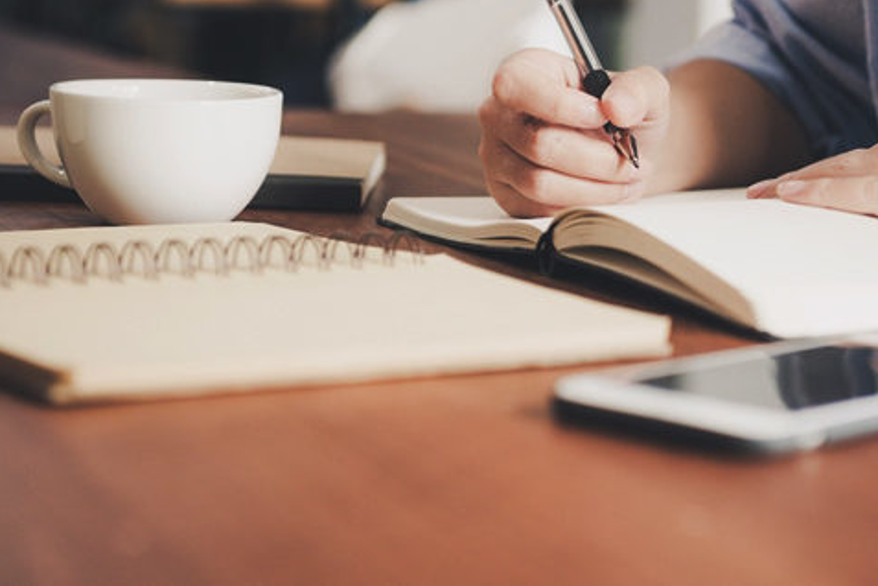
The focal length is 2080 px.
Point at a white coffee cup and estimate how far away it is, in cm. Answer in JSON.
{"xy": [157, 146], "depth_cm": 85.6}
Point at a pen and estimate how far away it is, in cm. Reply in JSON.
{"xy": [578, 46], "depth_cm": 95.3}
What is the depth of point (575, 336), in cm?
69.8
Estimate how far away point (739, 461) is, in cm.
62.4
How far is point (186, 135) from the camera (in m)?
0.858
